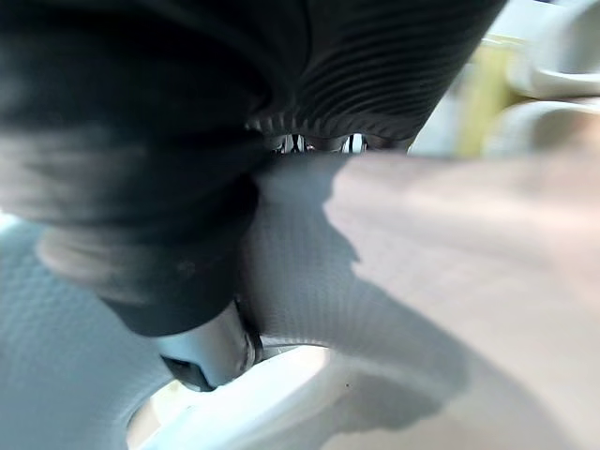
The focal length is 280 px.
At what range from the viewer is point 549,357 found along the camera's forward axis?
7.0 centimetres

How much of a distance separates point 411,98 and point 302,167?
0.099ft

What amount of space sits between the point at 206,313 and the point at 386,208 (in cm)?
5.0

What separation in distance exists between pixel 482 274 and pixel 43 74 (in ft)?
0.286

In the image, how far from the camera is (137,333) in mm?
67

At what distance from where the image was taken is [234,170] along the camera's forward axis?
0.054 m

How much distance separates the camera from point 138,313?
6.2 centimetres

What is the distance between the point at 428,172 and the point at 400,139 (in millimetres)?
30

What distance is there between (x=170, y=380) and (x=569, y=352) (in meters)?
0.106

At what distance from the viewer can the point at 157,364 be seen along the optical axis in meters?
0.078

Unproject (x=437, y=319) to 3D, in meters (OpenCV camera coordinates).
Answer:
(0.040, 0.023, 0.079)

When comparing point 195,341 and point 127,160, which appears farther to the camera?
point 195,341

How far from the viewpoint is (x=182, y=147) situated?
44 millimetres

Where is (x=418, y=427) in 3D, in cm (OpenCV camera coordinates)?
(4.9, 7.5, 11.0)

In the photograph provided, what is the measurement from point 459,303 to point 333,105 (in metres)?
0.059

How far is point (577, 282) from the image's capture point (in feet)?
0.198

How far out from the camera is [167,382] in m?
0.084

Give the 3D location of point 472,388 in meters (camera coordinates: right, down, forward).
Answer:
(0.057, 0.048, 0.089)

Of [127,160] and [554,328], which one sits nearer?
[127,160]

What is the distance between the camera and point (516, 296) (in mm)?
67

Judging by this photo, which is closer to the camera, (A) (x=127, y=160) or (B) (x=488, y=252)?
(A) (x=127, y=160)
